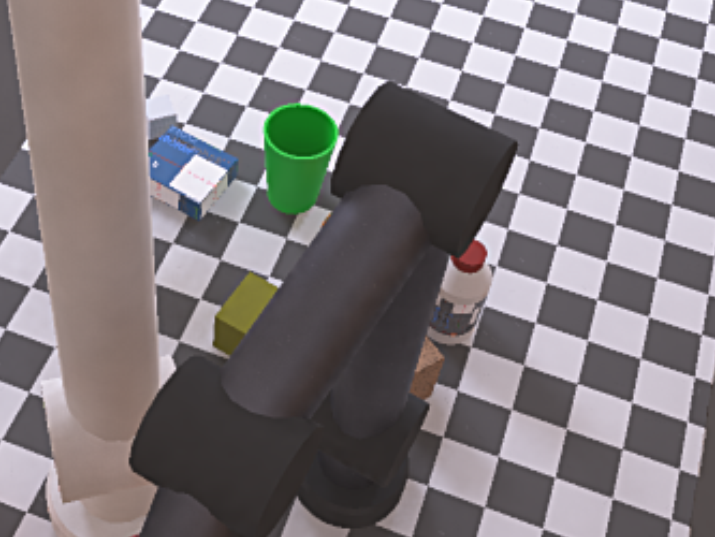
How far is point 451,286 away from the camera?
1.075 metres

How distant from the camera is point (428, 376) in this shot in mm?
1059

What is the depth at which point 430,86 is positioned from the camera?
1.340 metres

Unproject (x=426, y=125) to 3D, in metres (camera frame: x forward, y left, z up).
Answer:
(0.661, -0.038, 0.080)

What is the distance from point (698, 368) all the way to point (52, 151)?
0.724m

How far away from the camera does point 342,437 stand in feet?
3.046

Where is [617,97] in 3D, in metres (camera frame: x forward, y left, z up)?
(1.367, -0.295, 0.195)

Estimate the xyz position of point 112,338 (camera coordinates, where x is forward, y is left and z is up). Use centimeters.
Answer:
(77.2, 16.2, -4.6)

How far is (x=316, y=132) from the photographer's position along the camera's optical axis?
118.1 centimetres

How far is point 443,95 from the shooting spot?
1335mm

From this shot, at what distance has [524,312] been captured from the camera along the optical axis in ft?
3.846

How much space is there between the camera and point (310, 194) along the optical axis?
1.183 m

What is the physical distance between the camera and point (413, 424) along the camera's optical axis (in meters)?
0.923
